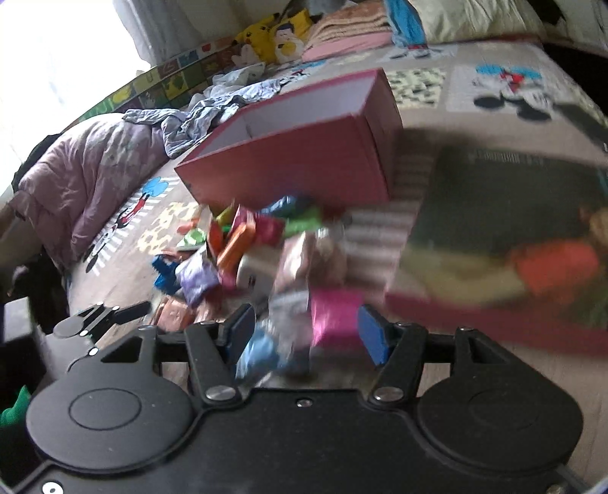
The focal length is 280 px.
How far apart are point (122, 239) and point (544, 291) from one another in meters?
0.723

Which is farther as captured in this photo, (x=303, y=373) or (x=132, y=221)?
(x=132, y=221)

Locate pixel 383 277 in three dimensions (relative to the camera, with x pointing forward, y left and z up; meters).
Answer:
(0.234, -0.066, -0.027)

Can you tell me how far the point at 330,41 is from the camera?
3.792 feet

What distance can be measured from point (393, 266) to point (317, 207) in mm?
118

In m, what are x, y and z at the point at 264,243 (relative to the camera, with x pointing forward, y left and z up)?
(0.275, 0.040, 0.001)

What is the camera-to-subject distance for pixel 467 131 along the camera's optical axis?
0.338 meters

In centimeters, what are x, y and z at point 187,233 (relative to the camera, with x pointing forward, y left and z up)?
(34.5, 15.3, 1.5)

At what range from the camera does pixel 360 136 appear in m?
0.244

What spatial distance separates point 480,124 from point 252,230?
363 millimetres

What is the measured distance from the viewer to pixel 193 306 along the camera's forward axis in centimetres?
25.5

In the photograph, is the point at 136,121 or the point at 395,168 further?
the point at 136,121

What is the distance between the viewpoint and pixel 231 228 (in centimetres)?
29.6

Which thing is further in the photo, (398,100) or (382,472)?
(398,100)

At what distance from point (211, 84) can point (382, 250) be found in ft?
6.116

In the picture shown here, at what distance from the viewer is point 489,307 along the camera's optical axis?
0.146 m

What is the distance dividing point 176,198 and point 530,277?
0.628 metres

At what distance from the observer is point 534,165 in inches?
8.04

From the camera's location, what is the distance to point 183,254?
1.026 feet

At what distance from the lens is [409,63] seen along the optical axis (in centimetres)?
69.1

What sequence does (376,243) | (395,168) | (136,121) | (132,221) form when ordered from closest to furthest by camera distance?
(376,243)
(395,168)
(132,221)
(136,121)

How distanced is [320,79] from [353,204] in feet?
2.558

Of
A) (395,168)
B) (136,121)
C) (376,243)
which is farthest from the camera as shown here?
(136,121)
